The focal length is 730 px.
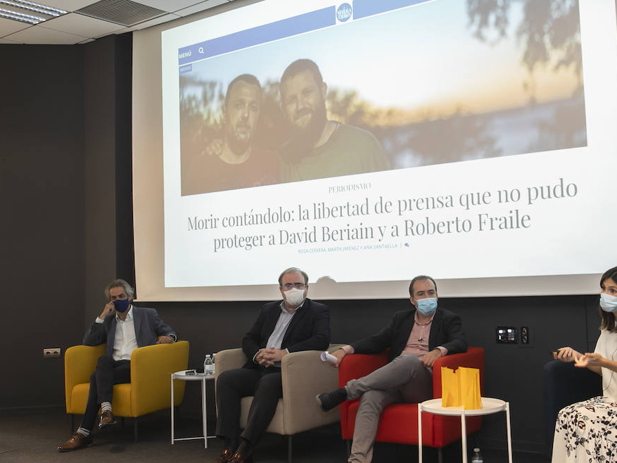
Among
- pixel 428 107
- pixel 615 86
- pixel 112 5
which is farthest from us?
pixel 112 5

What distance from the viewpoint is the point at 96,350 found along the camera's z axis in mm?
5521

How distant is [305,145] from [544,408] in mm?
2675

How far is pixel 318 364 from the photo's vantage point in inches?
178

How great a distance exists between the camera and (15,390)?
6.78 meters

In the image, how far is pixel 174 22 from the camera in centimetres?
635

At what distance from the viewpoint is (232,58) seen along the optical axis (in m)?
5.87

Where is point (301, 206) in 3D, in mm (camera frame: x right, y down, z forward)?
(-48, -185, 5381)

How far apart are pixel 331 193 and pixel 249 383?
147cm

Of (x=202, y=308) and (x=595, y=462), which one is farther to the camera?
(x=202, y=308)

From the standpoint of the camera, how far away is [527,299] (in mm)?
4386

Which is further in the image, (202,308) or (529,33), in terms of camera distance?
(202,308)

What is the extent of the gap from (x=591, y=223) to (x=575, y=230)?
10 cm

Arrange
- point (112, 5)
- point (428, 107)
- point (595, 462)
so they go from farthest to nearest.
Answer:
point (112, 5) > point (428, 107) > point (595, 462)

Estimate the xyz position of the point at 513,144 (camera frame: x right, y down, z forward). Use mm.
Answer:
(1253, -532, 4358)

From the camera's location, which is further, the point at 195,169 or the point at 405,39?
the point at 195,169

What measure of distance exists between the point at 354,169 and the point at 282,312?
1.11m

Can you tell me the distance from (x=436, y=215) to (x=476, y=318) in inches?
27.7

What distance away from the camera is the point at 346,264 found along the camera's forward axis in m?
5.11

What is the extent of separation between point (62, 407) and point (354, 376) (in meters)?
3.52

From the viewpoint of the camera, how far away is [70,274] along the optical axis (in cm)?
695

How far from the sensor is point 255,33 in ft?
18.9

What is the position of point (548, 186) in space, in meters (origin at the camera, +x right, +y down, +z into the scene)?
(1.42, -0.26, 4.21)
